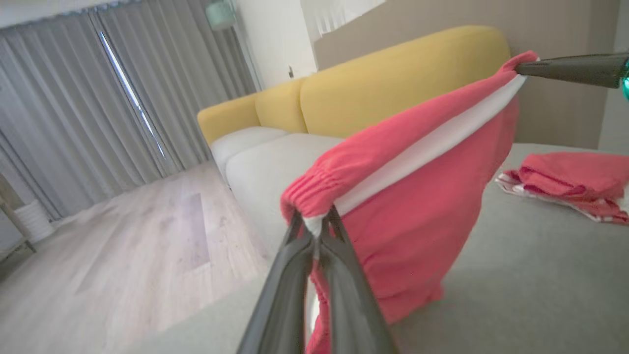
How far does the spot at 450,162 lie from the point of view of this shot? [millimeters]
I'd estimate 155 millimeters.
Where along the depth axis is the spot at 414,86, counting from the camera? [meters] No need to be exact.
I'd say 0.78 meters.
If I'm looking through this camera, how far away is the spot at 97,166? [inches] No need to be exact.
About 112 inches.
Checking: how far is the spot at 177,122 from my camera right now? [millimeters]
3105 millimeters.
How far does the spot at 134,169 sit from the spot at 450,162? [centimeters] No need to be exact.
Looks like 374 centimeters.
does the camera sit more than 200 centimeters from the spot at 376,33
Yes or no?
no
